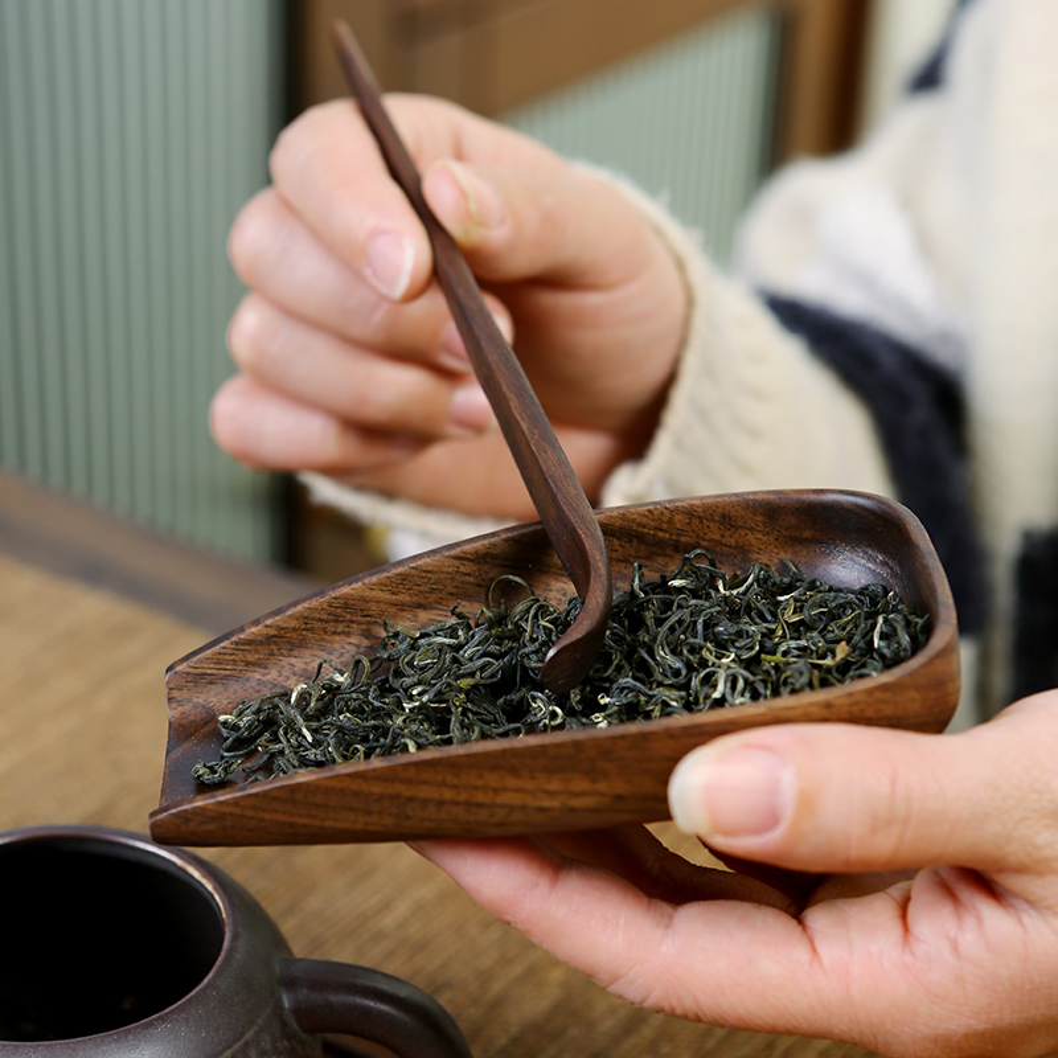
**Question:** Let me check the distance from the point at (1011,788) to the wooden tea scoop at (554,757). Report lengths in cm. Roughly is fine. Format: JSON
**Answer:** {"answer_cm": 7}

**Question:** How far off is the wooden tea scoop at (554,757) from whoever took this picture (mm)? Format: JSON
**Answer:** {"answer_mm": 262}

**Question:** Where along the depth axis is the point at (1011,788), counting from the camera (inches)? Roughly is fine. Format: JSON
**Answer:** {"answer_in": 11}

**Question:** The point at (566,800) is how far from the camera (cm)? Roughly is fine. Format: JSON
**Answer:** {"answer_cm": 27}

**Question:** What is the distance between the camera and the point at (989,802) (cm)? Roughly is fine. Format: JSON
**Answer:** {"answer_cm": 27}

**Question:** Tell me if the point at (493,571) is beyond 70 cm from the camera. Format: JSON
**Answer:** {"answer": false}

